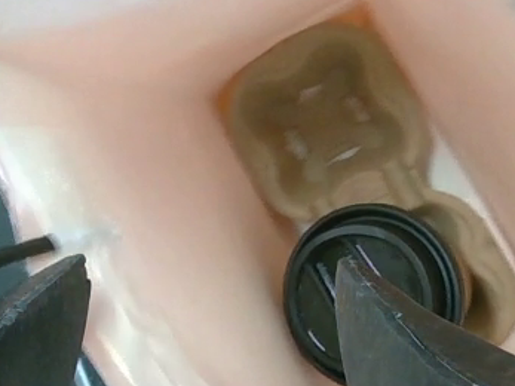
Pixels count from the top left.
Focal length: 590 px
So how far away from us is the pulp cup carrier at 331,129 in this picture?
(A) 35.5 centimeters (B) 66.8 centimeters
(A) 35.5 centimeters
State whether the pulp cup carrier at 331,129 appears left or right of the gripper.
(A) right (B) left
(A) right
